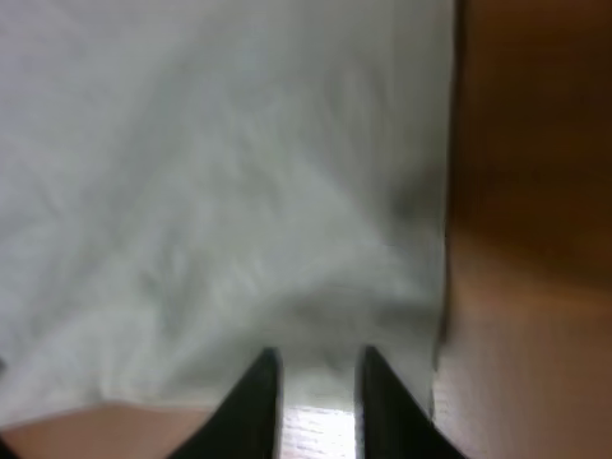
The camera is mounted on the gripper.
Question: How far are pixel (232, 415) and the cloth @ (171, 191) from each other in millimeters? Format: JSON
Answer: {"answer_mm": 118}

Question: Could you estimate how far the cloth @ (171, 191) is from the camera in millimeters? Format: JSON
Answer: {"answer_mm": 166}

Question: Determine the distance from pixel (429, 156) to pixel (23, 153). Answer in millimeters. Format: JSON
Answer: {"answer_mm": 176}

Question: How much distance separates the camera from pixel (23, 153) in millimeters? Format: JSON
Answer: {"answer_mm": 189}

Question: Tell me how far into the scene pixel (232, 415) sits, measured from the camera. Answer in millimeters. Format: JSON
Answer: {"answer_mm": 65}

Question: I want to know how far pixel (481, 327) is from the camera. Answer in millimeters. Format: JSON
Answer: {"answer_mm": 134}

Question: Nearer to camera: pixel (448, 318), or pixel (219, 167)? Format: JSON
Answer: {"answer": "pixel (448, 318)"}

